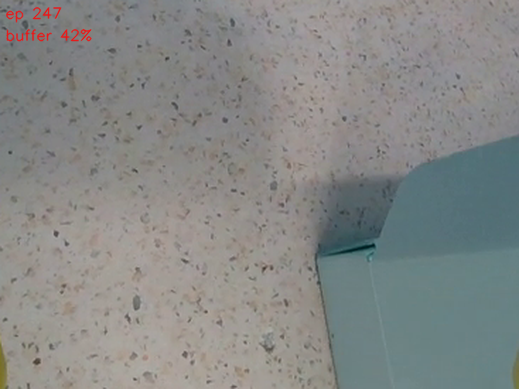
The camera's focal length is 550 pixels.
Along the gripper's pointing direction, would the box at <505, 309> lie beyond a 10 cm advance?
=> No
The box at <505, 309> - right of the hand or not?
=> Yes
